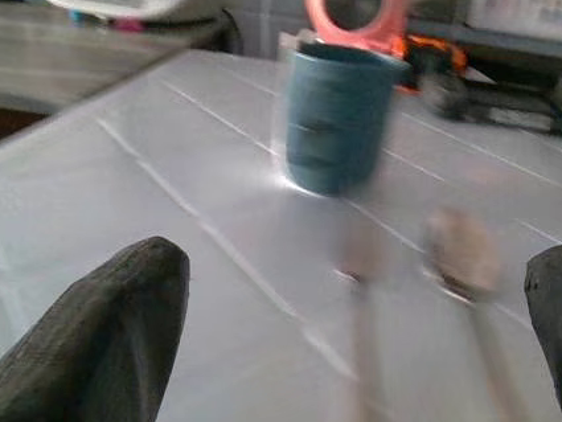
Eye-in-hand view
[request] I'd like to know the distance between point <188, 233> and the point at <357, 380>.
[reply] 13.9cm.
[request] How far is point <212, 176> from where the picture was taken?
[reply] 39.1cm.
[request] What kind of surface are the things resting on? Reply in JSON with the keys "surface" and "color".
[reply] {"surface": "tiled countertop or table", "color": "light grey or white"}
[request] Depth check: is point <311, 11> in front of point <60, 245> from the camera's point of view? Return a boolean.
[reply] False
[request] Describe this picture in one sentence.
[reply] A blurry view between two dark gripper fingers shows a blue-green cup and two long-handled utensils on a pale tiled surface, with various items in the background.
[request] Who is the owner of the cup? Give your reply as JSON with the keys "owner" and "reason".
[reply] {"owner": null, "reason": "The photo doesn't show who it belongs to, so I can't tell."}
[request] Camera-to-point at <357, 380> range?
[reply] 21.6cm.
